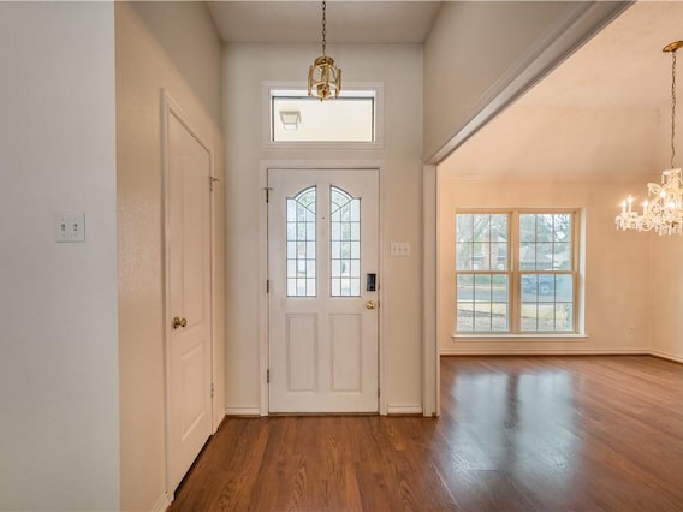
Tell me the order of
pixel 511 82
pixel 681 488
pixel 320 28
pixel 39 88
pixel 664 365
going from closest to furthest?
pixel 39 88 → pixel 511 82 → pixel 681 488 → pixel 320 28 → pixel 664 365

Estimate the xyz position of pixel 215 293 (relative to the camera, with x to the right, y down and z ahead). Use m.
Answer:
(-0.98, 0.29, 2.53)

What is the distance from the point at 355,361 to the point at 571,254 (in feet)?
13.6

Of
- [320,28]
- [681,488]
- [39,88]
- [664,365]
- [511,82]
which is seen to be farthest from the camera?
[664,365]

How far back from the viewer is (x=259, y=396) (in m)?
2.79

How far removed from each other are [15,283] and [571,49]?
2411mm

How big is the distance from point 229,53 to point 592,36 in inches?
102

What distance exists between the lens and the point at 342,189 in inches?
111

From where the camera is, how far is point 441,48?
246 cm

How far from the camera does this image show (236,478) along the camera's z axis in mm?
1975

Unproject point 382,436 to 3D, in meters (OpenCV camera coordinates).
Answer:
(0.30, 1.36, 2.51)

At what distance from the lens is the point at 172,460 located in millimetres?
1799

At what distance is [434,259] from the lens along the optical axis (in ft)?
9.42

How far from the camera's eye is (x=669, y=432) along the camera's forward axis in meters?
2.71

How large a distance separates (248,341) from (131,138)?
1.85m

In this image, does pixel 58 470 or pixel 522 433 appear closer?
pixel 58 470

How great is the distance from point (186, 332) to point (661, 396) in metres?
4.49

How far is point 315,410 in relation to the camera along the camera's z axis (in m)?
2.83

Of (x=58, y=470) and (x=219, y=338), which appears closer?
(x=58, y=470)

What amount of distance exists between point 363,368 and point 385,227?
3.99 ft

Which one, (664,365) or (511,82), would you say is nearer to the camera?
(511,82)

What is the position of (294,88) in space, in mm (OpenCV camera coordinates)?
(-412, -1429, 2815)

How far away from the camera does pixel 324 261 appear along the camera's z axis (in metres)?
2.82
